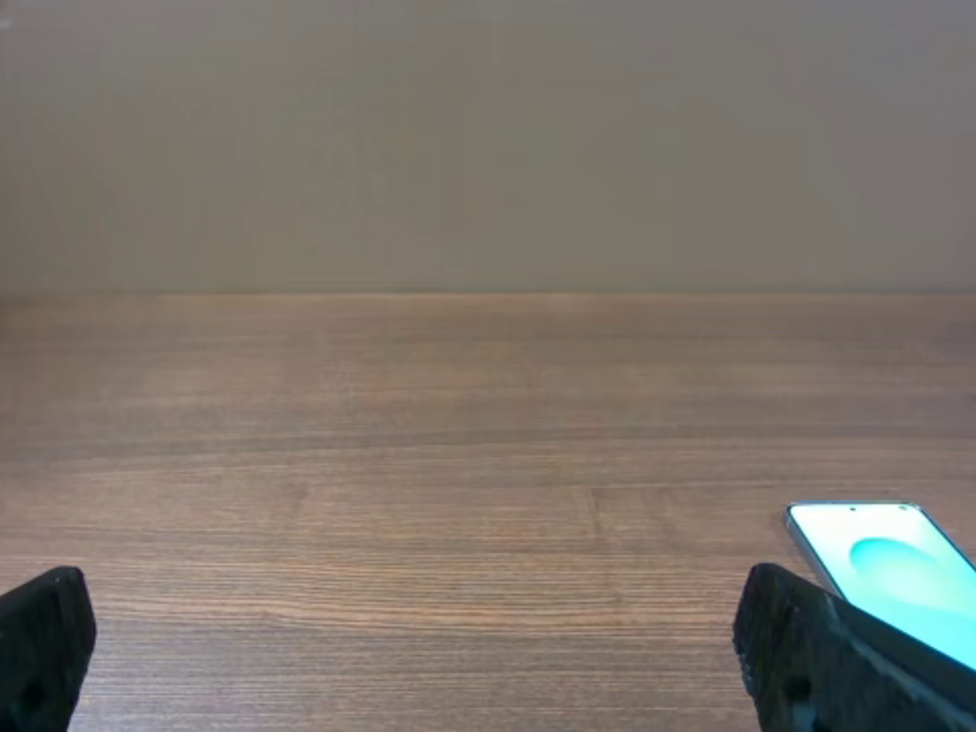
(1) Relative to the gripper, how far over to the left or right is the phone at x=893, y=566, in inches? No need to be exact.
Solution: right: 9
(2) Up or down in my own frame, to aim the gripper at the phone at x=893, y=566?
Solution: down
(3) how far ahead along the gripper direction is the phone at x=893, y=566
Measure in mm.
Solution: 173
